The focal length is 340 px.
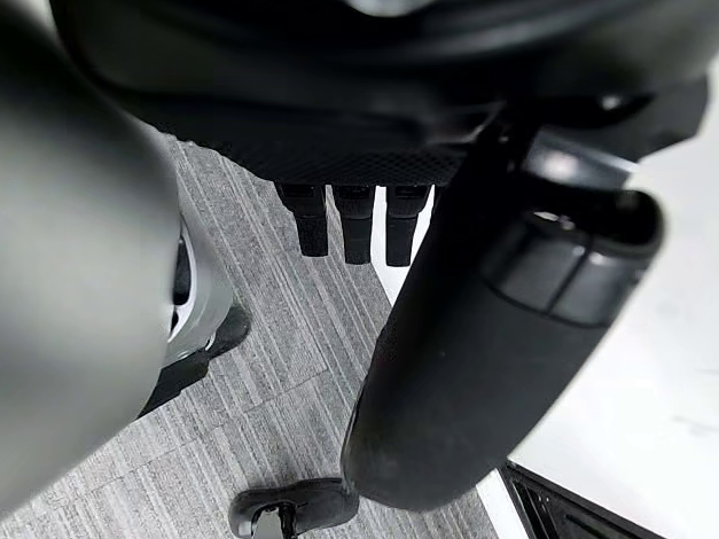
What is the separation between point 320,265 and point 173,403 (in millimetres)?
325

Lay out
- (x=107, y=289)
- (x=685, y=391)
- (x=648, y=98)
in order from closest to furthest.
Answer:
(x=648, y=98)
(x=107, y=289)
(x=685, y=391)

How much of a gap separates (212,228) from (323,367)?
30.8 centimetres

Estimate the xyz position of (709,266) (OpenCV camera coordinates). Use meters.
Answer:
(0.187, -0.002, 0.173)

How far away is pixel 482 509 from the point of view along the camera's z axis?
605mm

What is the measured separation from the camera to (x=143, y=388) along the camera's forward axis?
119mm

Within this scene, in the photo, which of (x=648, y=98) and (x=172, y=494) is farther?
(x=172, y=494)

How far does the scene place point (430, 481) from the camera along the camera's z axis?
0.228 feet

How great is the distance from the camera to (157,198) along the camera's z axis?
10.6cm

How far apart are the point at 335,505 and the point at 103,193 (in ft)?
2.000

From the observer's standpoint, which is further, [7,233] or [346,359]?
[346,359]

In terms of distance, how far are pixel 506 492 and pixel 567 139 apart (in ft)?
2.051

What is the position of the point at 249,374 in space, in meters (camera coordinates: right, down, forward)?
(-0.183, 0.175, 0.577)

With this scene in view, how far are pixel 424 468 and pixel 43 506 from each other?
0.721 metres

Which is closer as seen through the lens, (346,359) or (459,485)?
(459,485)

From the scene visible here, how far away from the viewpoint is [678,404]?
216 mm

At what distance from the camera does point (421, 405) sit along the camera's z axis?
6.0 cm

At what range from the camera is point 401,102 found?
46 mm

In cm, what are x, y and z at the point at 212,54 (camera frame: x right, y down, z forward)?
(-1.7, -2.6, 4.3)

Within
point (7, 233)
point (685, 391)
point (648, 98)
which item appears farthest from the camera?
point (685, 391)

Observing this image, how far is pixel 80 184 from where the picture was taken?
0.082 m

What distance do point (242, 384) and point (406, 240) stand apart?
0.511 meters

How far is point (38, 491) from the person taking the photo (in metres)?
0.093
